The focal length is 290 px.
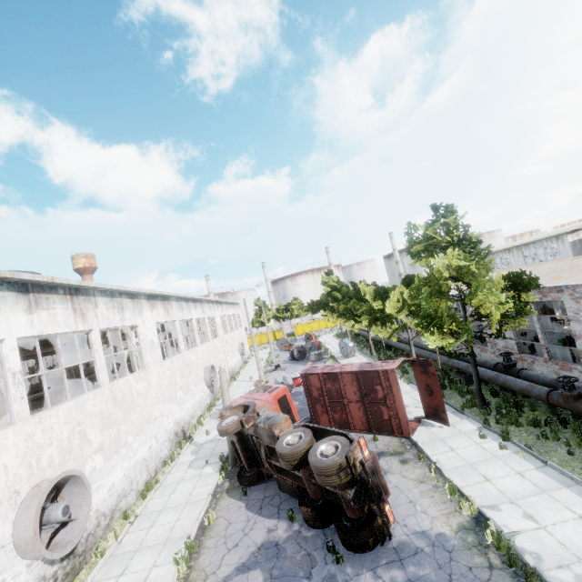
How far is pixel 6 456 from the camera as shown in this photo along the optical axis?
325 inches

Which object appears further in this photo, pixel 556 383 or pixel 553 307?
pixel 553 307

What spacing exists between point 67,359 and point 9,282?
88.6 ft

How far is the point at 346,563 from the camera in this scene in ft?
25.2

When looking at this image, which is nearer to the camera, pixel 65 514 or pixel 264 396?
pixel 65 514

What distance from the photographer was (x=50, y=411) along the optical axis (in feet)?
32.7

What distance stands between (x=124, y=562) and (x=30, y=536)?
3.27 metres

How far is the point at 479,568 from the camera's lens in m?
6.74

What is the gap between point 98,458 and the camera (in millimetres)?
11594

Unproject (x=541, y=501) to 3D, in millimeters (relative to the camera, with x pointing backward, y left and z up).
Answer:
(-8133, -7002, -5884)

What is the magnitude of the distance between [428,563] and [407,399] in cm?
1063

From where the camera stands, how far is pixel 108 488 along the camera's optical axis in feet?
38.5

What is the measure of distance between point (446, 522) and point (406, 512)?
110cm

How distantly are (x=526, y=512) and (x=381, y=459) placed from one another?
16.1 ft

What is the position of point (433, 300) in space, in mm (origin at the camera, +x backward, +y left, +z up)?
(-14555, -7118, -478)

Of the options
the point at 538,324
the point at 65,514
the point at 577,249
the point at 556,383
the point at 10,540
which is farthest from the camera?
the point at 577,249

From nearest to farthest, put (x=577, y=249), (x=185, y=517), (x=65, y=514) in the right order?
(x=65, y=514), (x=185, y=517), (x=577, y=249)

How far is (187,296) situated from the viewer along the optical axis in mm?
25484

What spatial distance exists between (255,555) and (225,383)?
7302 mm

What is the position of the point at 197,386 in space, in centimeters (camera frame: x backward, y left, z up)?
(-2398, 768, -783)

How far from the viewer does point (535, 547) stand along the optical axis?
6914 millimetres

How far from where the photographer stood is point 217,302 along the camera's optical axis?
124ft

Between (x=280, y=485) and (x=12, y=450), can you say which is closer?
(x=12, y=450)
